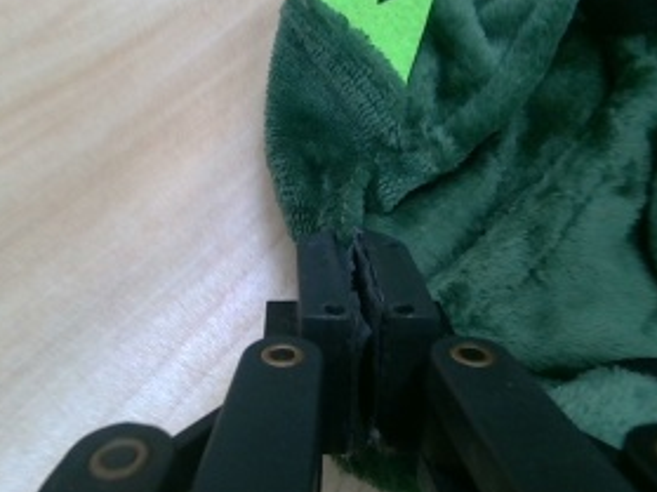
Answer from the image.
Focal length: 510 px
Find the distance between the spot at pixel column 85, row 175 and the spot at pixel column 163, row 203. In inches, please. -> 1.0 in
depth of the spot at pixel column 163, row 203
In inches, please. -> 5.8 in
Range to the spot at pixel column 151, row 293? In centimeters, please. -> 13.9 cm
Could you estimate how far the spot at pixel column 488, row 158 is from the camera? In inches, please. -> 5.0 in
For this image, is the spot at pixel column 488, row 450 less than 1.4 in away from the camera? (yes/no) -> no
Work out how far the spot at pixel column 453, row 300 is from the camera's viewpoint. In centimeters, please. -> 11.2 cm
